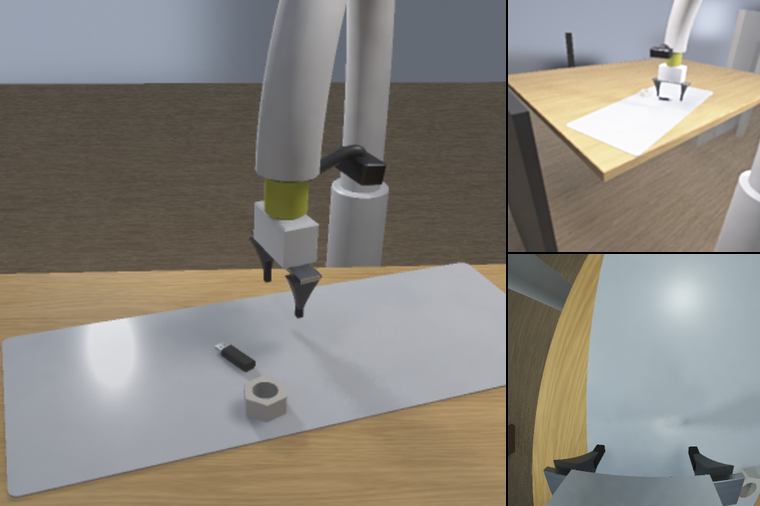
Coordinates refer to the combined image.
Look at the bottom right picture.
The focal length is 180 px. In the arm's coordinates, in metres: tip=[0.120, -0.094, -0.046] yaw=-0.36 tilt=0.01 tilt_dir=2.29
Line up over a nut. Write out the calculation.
Nut: pixel (750, 487)
Where the gripper would land: (648, 433)
Offset right in the picture ≈ 0.130 m
Offset up in the picture ≈ -0.081 m
Picture right, in the arm's axes = (cos(yaw), sin(yaw)) = (cos(-0.36), sin(-0.36)) = (0.936, -0.352)
Picture up, in the arm's axes = (-sin(yaw), cos(yaw)) = (0.352, 0.936)
Move = offset right × picture right + offset up × picture up = 0.130 × (0.936, -0.352) + (-0.081) × (0.352, 0.936) = (0.093, -0.122) m
New position = tip + move = (0.120, -0.094) + (0.093, -0.122) = (0.213, -0.216) m
Length of the move = √(0.093² + (-0.122)²) = 0.153 m
Lined up before moving (within 0.02 m)? 0.153 ≥ 0.02, so no
